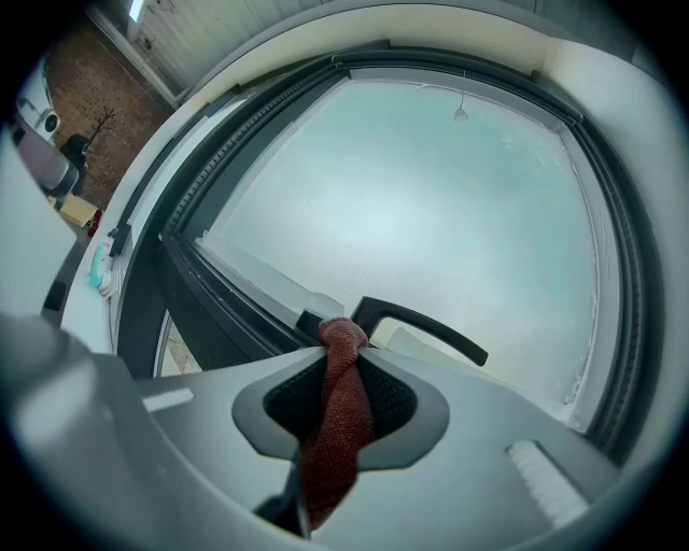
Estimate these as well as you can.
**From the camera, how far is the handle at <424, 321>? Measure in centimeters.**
12.9 cm

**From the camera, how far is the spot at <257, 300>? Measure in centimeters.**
17.4 cm

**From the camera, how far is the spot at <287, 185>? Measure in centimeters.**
27.5 cm

